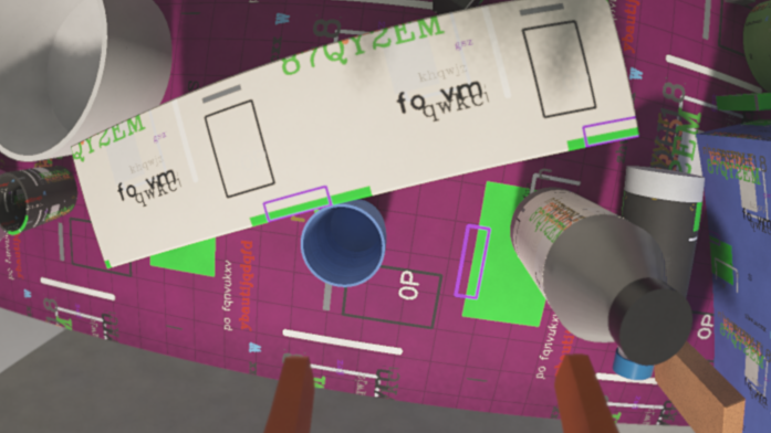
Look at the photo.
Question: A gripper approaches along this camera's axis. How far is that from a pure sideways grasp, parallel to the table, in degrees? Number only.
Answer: 78

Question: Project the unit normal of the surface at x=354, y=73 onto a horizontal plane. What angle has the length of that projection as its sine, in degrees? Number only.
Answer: 0

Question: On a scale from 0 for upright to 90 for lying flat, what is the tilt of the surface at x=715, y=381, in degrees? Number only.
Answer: 0

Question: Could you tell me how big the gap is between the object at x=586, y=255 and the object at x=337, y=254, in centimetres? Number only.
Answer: 7.7

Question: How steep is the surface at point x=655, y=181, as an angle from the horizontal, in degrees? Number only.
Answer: 41

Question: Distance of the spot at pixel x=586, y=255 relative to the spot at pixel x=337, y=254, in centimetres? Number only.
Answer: 16.8

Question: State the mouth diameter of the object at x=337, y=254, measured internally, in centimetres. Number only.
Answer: 4.5

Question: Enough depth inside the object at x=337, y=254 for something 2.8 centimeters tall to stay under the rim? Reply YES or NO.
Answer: YES

